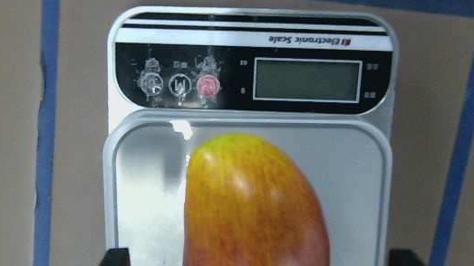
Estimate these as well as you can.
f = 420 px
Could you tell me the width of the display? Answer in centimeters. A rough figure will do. around 2 centimetres
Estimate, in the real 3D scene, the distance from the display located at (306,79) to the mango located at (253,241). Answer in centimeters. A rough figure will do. around 10 centimetres
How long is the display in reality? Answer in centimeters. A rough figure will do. around 6 centimetres
